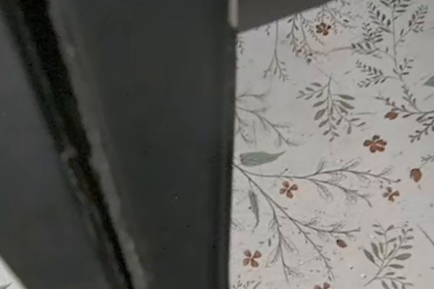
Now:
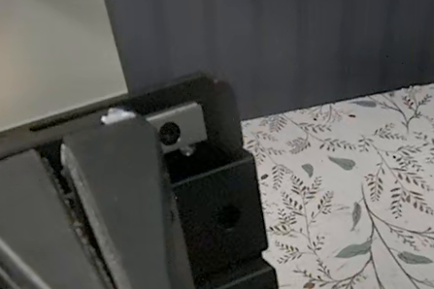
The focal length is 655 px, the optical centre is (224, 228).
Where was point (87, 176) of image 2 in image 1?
moved
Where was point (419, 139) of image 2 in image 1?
out of view
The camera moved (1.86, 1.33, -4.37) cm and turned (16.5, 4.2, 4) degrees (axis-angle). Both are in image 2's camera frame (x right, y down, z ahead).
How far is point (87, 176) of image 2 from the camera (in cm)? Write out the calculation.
Match in image 1: it moved, so can't triangulate
Depth by eye ≈ 13.6 cm
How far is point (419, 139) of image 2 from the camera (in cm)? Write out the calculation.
Match in image 1: out of view, so can't triangulate
Depth by eye ≈ 73.6 cm
